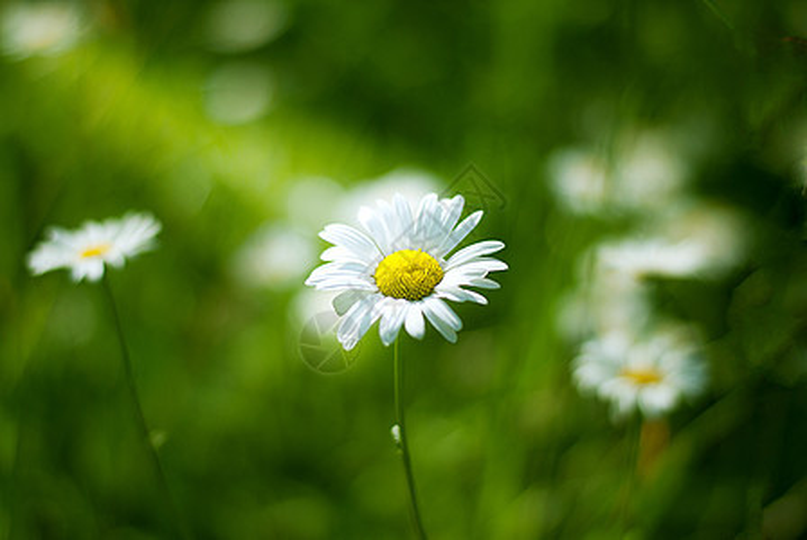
Input: The white daisy at (404, 269) length? Measure in cm. Digits only.
Output: 4.8
Input: Figure out the length of the background daisy at (94, 245). Measure in cm. Digits only.
Output: 4.4
Input: Estimate how far the background daisy at (94, 245) lies from the yellow disc floret at (408, 274) in the physical scene. Measure in cm. Digits only.
Output: 13.8
Input: Width across the yellow disc floret at (408, 274), please. Measure in cm. Digits only.
Output: 1.6
Input: Depth reading at the white daisy at (404, 269)? Measure in cm. Digits only.
Output: 23.8
